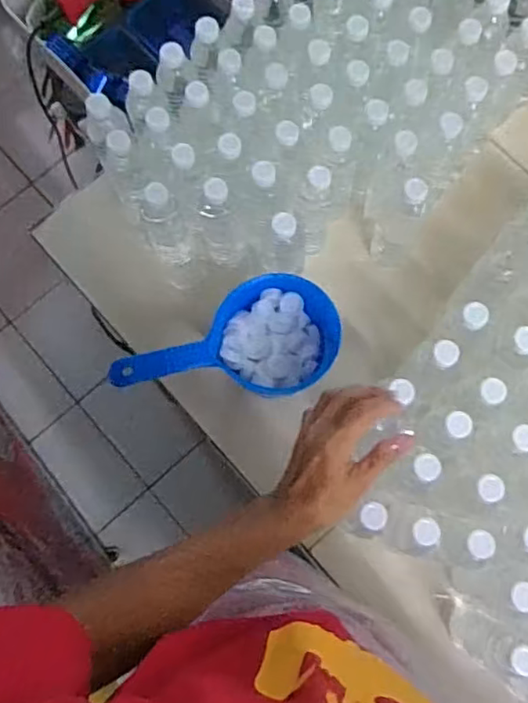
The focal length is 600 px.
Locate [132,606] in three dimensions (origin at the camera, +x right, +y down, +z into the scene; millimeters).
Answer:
(-99, 192, 449)

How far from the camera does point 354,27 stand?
758 mm

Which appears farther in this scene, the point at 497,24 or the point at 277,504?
the point at 497,24

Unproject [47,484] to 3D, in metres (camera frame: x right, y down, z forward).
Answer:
(-0.550, 0.339, 1.526)

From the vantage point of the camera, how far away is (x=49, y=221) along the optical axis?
36.33 inches

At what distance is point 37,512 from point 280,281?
32.88 inches

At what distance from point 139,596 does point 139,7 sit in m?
1.066

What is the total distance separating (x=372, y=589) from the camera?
0.750 metres

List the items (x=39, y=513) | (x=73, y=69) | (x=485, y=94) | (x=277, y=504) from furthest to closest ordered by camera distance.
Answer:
(x=39, y=513) > (x=73, y=69) > (x=485, y=94) > (x=277, y=504)

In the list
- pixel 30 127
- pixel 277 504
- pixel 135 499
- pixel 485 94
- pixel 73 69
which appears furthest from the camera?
pixel 30 127

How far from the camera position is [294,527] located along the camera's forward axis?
1.678 ft

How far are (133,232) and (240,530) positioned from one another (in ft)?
1.619

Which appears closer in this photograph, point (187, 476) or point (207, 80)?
point (207, 80)

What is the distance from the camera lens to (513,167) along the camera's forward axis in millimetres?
890

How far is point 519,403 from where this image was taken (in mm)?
724

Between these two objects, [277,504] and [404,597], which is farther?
[404,597]

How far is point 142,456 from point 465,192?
3.735 feet

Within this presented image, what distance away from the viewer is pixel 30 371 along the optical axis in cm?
178.1

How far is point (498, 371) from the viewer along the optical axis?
737mm

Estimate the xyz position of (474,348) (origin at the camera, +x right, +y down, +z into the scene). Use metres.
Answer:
(0.264, -0.003, 0.753)

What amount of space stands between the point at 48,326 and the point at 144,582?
55.49 inches

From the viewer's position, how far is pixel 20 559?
1018 mm

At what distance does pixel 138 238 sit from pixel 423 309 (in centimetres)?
41.2
